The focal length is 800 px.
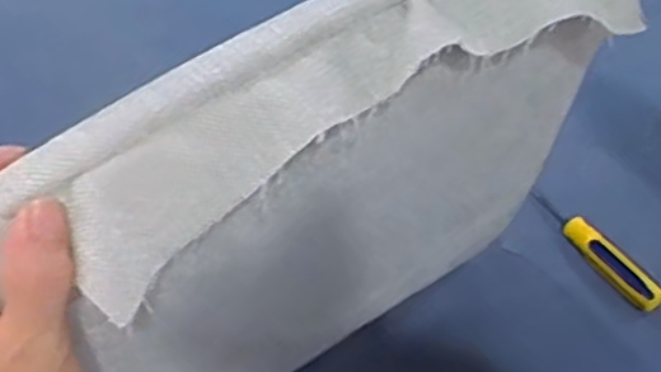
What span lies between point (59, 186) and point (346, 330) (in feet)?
1.11

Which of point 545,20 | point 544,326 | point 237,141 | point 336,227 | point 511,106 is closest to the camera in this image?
point 237,141

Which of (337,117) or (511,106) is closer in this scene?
(337,117)

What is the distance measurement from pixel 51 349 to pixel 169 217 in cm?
7.4

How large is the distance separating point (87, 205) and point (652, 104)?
760 millimetres

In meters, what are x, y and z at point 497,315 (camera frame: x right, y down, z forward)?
(0.154, 0.119, 0.730)

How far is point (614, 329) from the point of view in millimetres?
737

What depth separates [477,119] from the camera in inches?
20.36

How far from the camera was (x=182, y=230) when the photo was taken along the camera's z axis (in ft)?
1.16

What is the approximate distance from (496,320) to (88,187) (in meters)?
0.49

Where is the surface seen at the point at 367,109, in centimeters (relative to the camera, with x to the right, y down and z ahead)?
(1.8, -3.7, 39.3)

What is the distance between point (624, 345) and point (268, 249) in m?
0.43

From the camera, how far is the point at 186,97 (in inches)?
13.96

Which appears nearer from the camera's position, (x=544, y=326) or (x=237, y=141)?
(x=237, y=141)

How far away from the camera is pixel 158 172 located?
345mm

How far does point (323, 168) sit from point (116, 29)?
0.65 meters

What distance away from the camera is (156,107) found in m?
0.35

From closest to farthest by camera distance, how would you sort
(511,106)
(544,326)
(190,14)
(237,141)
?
(237,141) < (511,106) < (544,326) < (190,14)

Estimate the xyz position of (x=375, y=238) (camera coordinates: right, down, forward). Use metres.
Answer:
(0.031, 0.035, 0.540)

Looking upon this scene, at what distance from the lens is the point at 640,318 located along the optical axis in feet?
2.44

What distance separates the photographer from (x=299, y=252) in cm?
47.0

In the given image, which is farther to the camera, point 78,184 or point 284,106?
point 284,106

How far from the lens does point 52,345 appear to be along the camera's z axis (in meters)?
0.31
